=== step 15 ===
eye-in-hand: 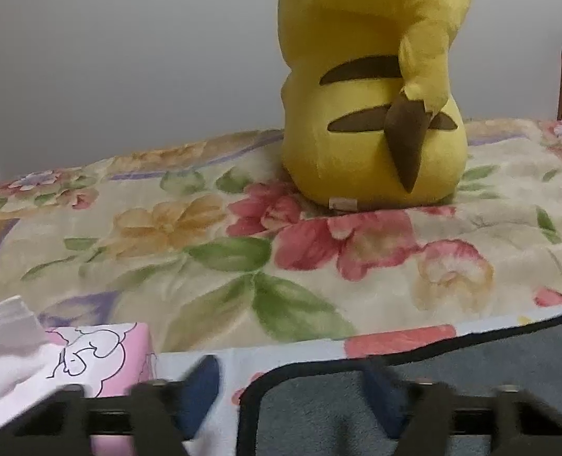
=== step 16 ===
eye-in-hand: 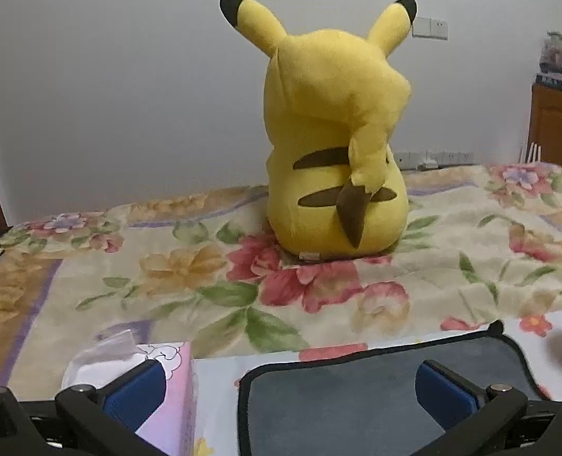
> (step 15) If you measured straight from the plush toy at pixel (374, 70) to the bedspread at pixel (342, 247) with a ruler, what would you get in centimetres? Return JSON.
{"value_cm": 19.3}
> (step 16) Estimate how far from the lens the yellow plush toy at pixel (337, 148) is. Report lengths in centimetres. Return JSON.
{"value_cm": 55.3}
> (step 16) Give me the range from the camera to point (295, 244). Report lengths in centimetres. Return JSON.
{"value_cm": 59.6}
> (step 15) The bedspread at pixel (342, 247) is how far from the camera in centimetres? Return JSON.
{"value_cm": 36.3}
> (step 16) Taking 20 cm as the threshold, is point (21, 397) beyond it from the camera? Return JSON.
{"value": true}
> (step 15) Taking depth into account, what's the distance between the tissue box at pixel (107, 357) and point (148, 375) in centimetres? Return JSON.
{"value_cm": 2.6}
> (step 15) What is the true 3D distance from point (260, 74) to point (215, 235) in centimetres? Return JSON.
{"value_cm": 104.8}
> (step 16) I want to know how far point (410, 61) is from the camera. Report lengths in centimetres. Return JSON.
{"value_cm": 145.3}
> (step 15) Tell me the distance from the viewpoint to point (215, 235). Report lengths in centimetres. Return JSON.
{"value_cm": 41.4}
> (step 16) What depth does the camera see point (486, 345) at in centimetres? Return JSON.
{"value_cm": 36.8}
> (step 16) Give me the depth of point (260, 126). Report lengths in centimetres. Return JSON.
{"value_cm": 151.0}
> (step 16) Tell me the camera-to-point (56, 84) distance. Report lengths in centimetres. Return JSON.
{"value_cm": 130.9}
